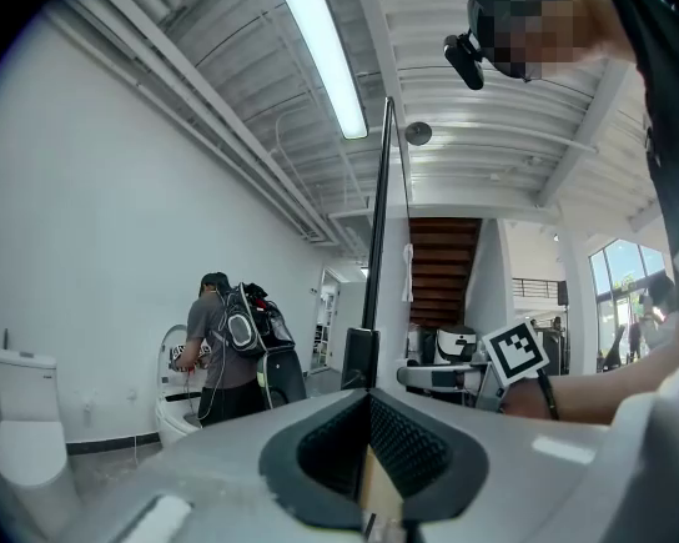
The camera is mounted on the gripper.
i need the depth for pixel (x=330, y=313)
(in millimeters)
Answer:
3884 millimeters
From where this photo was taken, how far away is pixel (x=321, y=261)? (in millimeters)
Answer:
3670 millimeters
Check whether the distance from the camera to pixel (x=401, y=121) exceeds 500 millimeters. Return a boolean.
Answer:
true
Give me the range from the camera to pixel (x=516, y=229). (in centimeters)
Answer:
239.1 centimeters
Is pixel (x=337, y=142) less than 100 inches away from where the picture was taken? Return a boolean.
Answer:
true
